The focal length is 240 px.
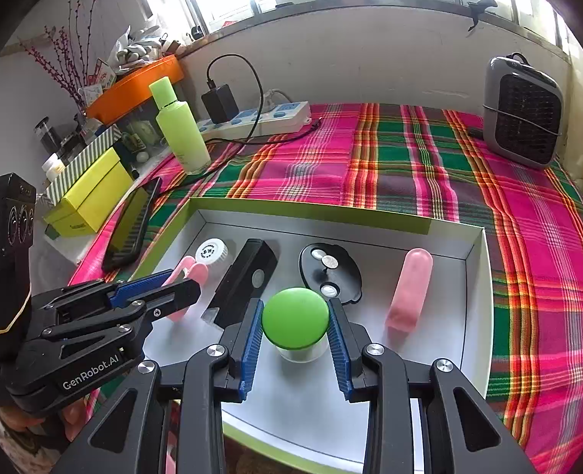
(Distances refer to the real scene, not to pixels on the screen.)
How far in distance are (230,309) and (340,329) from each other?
0.073 meters

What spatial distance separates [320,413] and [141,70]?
0.604 meters

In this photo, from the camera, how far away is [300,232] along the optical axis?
185 millimetres

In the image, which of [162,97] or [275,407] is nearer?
[275,407]

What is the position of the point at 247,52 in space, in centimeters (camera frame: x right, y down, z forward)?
(-9.9, -41.9, 40.5)

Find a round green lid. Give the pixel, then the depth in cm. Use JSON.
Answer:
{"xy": [295, 317], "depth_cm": 10.3}

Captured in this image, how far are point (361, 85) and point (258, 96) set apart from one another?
0.238 metres

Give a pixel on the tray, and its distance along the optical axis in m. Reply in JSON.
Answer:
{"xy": [475, 296], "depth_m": 0.105}

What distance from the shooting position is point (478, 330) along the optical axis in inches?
3.50

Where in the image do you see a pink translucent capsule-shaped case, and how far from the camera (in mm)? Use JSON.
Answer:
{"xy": [410, 286], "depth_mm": 114}

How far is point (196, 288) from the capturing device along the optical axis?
5.78 inches

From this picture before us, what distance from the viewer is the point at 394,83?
1.201 feet

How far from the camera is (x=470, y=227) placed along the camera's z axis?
114 millimetres

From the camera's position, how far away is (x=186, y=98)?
19.90 inches

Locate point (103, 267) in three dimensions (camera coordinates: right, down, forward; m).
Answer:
(-0.243, 0.037, 0.230)

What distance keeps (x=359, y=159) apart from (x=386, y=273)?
145 mm

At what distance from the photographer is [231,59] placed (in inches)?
16.61

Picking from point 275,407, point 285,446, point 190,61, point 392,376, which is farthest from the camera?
point 190,61

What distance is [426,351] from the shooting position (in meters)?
0.108

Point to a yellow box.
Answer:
(91,196)

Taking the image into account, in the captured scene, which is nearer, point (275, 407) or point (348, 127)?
point (275, 407)
